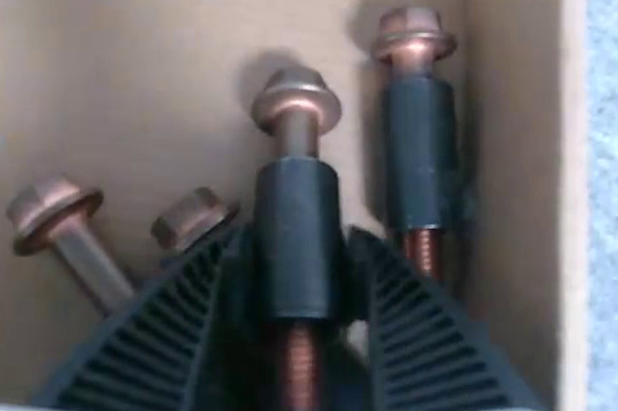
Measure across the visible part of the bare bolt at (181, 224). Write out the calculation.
True span ≈ 1.6 cm
Edges: (158, 240), (219, 200)
Span in the image = √((219 - 158)² + (240 - 200)²) = 73 px
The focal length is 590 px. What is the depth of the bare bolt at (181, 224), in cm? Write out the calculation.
Distance from the camera = focal length × true span / span in the image = 590 × 1.6 / 73 = 12.9 cm
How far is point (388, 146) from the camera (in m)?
0.140
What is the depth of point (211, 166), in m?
0.146
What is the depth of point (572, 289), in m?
0.097
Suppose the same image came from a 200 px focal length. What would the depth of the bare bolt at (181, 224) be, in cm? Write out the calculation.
Distance from the camera = focal length × true span / span in the image = 200 × 1.6 / 73 = 4.4 cm
